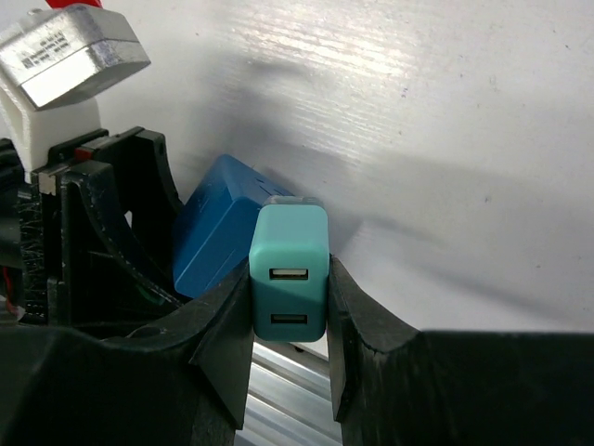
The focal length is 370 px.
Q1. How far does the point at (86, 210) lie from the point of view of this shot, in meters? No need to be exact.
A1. 0.15 m

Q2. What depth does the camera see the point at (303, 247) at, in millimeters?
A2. 117 mm

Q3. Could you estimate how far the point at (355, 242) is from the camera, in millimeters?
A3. 231 mm

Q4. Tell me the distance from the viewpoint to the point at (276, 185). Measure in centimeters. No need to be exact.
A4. 23 cm

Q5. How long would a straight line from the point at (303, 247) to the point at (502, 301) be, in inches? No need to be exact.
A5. 6 in

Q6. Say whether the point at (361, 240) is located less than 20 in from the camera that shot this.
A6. yes

